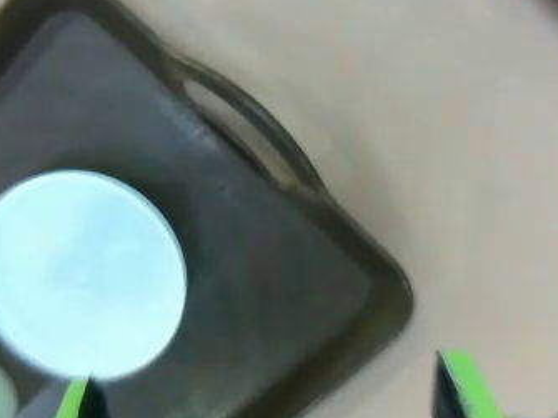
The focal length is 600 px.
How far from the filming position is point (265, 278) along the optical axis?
35.3 cm

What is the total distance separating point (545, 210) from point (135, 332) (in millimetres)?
249

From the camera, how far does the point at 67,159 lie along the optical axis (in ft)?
1.09

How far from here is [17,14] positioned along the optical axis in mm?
291

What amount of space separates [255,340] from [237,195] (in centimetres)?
9.2

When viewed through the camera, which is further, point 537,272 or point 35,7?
point 537,272

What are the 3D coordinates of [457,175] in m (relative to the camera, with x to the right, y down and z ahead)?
(0.104, -0.018, 0.341)

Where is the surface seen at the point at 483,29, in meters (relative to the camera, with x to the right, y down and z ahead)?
(0.117, -0.099, 0.317)

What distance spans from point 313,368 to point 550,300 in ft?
0.52

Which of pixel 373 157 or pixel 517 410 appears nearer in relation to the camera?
pixel 373 157

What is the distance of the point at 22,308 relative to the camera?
298mm

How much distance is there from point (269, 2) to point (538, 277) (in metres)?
0.23

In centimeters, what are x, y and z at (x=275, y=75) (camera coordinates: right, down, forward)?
(-0.1, -7.2, 32.4)

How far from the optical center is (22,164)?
33.2 centimetres

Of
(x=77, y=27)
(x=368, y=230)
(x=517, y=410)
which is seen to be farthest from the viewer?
(x=517, y=410)

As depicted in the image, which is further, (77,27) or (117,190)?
(77,27)

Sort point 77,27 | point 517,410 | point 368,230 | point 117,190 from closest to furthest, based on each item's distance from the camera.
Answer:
1. point 117,190
2. point 77,27
3. point 368,230
4. point 517,410

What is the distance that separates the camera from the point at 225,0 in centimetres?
31.2

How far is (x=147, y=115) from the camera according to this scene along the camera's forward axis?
32.5cm

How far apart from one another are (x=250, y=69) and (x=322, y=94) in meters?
0.04

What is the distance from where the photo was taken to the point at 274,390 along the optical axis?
374 millimetres

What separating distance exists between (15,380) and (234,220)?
19.0 centimetres

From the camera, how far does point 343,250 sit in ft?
1.14
